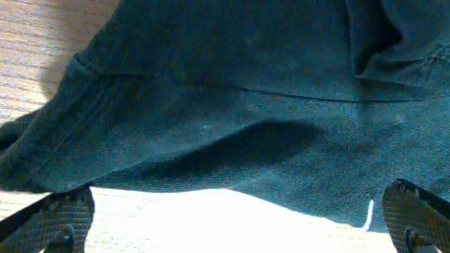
For the fingertips to meet the dark fabric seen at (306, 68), what sideways, vertical and forward/back shift is required? Answer in a sentence. Answer: To touch the dark fabric, the robot must shift its gripper 2.5 cm to the right, 2.9 cm up and 3.3 cm forward.
